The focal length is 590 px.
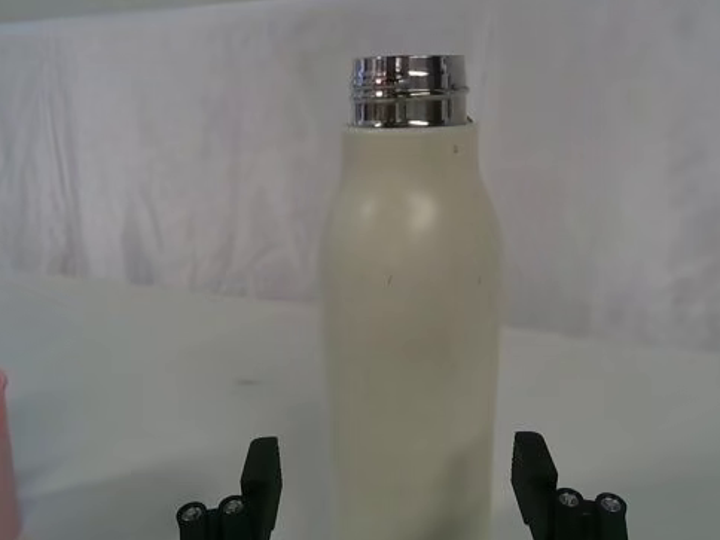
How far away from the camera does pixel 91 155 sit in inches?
29.15

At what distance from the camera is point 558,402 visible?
40.9 cm

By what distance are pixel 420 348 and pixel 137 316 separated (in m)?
0.46

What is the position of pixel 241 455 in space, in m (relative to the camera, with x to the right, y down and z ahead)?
(-0.072, 0.114, 0.360)

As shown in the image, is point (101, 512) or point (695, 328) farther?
point (695, 328)

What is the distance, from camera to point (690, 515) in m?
0.30

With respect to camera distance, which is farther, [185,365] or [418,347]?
[185,365]

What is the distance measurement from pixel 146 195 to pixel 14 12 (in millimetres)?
579

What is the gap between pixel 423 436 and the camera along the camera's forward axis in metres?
0.21

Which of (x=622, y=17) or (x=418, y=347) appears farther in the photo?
(x=622, y=17)

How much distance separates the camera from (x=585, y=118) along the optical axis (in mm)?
511

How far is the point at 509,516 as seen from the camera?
0.30 m

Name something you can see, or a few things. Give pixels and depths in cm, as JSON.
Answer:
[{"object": "thermos", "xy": [411, 330], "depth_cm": 19.6}]

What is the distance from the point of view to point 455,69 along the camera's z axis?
0.19m

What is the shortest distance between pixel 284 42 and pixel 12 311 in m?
0.40

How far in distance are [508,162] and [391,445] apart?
1.292ft

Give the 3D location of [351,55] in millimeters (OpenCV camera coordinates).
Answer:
(-8, -213, 578)

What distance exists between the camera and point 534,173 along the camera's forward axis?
0.54m
